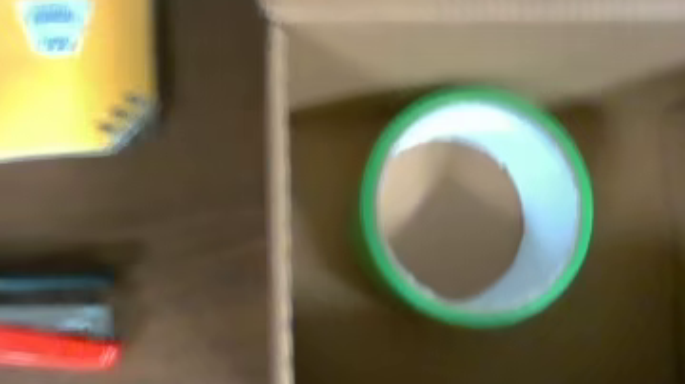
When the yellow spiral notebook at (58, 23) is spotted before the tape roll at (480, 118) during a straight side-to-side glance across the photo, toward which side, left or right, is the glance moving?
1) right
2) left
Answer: 1
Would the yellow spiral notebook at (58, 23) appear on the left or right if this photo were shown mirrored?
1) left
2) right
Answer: 2
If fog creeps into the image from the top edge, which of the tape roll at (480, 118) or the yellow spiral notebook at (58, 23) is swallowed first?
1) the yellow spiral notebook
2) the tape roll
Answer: 1
